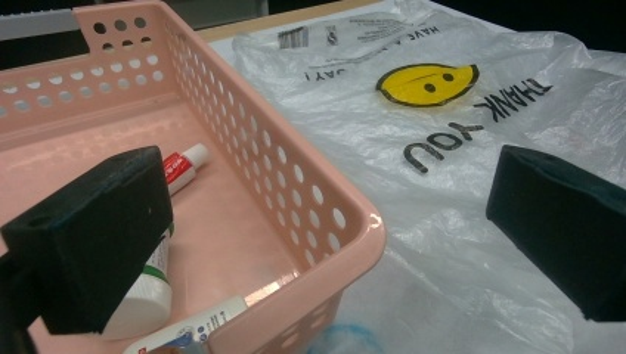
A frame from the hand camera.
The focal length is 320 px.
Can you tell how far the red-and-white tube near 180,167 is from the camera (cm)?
21.5 cm
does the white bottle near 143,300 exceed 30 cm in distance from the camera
No
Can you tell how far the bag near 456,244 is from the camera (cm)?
20.2 cm
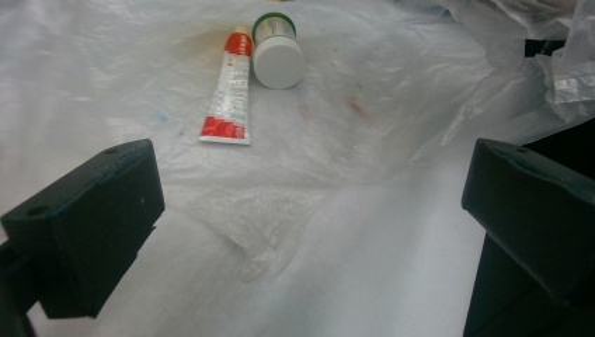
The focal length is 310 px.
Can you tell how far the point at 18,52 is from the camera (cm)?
23.1 cm
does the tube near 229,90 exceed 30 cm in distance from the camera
No
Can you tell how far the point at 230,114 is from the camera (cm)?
21.7 cm
